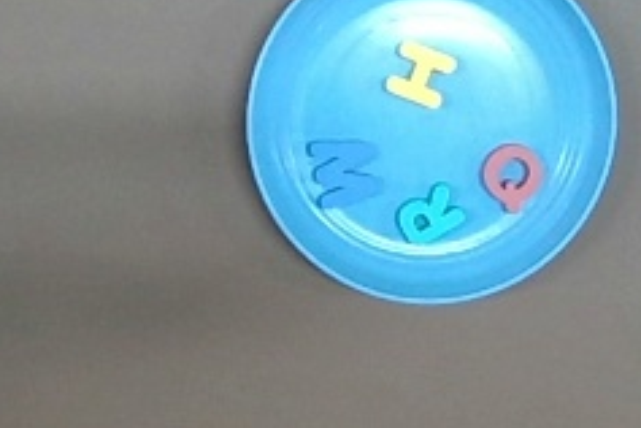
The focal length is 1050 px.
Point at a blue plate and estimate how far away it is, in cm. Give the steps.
Position in the image: (431, 96)
Endpoints: (247, 120), (615, 120)
Apparent span = 615 − 247 = 368 px
True span ≈ 19.7 cm
Depth = focal length × true span / apparent span = 1050 × 19.7 / 368 = 56.2 cm
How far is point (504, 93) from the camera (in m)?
0.57
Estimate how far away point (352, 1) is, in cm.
56.1
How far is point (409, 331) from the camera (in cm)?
60.3
